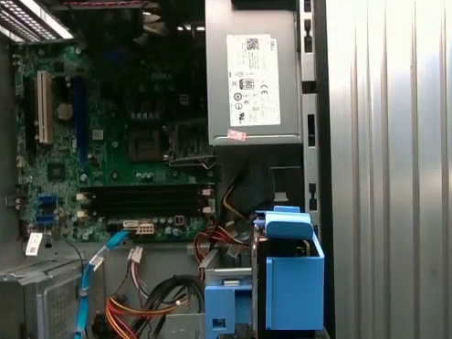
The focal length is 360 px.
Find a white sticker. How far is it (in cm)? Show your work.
Pixel: (252, 54)
Endpoints: (251, 35), (255, 124)
Size in pixels = sqrt((255 - 251)^2 + (124 - 35)^2) = 89 px
True size: about 7.7 cm
Depth = focal length * true size / size in pixels = 360 * 7.7 / 89 = 31.1 cm
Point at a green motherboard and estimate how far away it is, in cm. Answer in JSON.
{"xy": [116, 156], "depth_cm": 44.2}
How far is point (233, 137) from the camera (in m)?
0.306
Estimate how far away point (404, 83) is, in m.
0.471
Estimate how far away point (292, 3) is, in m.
0.306
